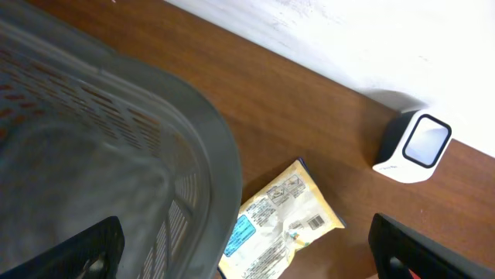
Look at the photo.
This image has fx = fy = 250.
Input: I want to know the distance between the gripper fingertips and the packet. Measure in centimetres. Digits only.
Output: 32.4
